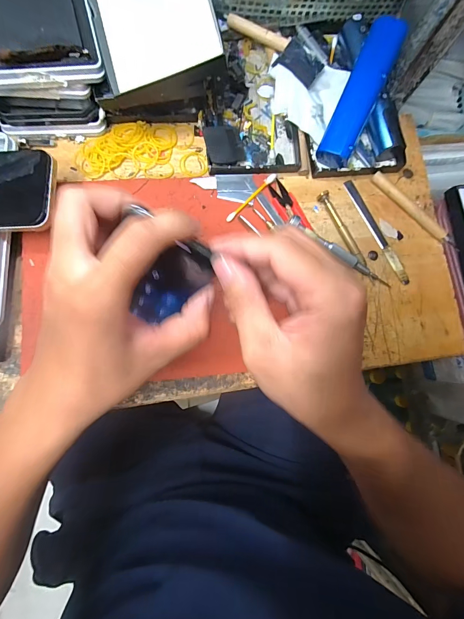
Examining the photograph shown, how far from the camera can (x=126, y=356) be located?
0.604 ft

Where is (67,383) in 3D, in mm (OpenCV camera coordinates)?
(-95, 43, 179)

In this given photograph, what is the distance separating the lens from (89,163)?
1.044 ft

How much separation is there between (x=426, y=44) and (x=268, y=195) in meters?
0.198

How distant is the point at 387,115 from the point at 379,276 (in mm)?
168

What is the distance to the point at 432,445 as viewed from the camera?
492mm

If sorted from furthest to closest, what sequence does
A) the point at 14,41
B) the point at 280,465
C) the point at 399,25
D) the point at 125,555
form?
the point at 280,465 → the point at 125,555 → the point at 399,25 → the point at 14,41

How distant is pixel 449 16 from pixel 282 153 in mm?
172

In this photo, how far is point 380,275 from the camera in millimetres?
333

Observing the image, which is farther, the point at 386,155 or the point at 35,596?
the point at 35,596

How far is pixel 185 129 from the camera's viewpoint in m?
0.333

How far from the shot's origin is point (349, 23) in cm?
33.5

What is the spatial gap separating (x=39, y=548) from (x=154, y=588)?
0.251 meters

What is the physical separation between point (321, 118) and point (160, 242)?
0.270m

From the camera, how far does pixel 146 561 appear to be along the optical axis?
0.301 metres

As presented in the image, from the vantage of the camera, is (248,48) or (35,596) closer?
(248,48)

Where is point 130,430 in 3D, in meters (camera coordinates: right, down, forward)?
(-0.137, 0.164, 0.422)

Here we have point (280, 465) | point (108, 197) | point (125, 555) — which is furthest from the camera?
point (280, 465)

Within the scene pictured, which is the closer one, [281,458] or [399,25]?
[399,25]

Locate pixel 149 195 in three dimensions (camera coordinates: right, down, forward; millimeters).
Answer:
(-84, -115, 315)

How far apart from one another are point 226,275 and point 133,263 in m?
0.055

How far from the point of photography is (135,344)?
0.613ft

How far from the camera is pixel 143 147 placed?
0.324 metres
